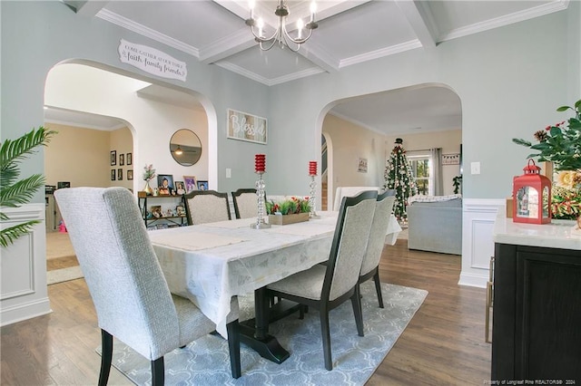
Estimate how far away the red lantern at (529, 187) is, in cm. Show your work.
Opposite edges: (531, 159), (531, 223)
True size ≈ 26.5 cm
Size in the image = 223 - 159 = 64 px
Focal length ≈ 300 px
Depth = focal length · true size / size in the image = 300 · 26.5 / 64 = 124.2 cm
